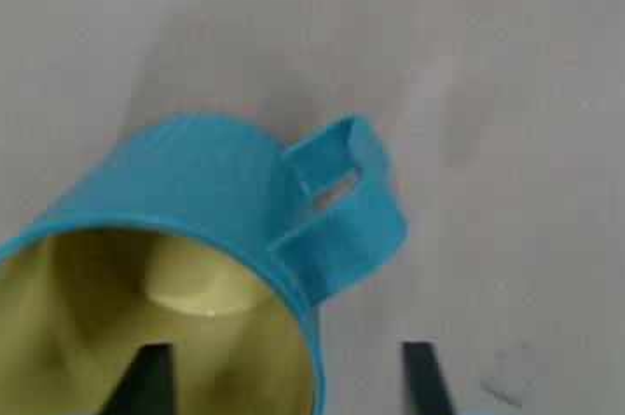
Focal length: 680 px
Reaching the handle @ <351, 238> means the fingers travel 0.02 meters to the right, 0.04 meters up and 0.00 meters back.
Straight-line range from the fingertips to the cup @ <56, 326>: 0.07 meters.
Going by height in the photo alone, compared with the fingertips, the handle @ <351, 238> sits higher.
